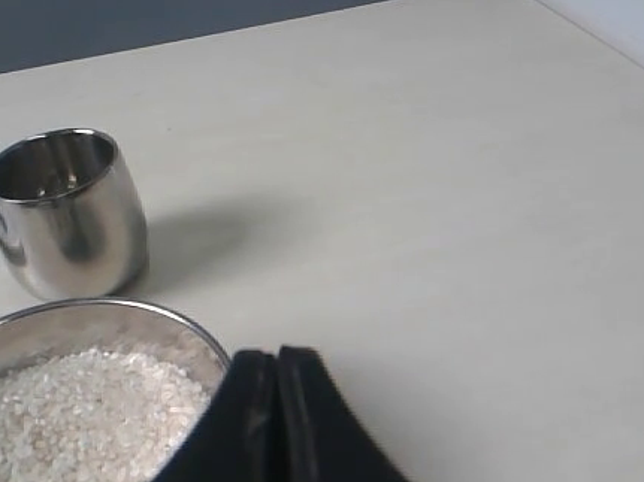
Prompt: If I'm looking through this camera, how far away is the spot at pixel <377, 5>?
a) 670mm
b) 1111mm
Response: a

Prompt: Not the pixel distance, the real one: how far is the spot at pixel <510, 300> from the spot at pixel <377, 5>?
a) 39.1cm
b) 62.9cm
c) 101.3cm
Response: a

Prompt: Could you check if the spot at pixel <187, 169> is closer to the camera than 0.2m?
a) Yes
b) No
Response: b

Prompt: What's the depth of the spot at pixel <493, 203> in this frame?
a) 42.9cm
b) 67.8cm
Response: a

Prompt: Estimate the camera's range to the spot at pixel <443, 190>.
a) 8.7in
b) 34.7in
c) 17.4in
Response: c

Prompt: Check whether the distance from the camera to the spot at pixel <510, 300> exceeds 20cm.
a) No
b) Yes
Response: b

